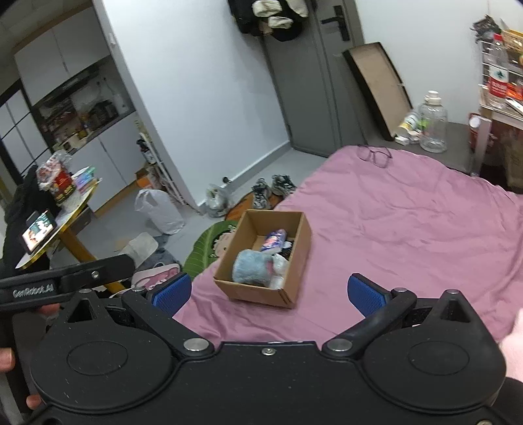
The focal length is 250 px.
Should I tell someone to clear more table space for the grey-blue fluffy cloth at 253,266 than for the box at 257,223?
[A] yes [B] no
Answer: B
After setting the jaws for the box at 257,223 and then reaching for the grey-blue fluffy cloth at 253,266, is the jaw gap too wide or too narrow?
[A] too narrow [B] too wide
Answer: B
